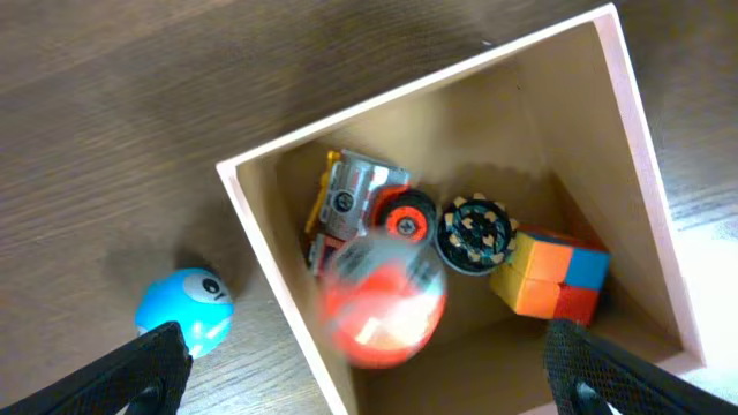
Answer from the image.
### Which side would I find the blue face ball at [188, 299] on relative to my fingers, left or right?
left

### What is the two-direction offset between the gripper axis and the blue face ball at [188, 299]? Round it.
4 inches to the left, 3 inches down

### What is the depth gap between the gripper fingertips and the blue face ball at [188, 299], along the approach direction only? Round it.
~4 inches

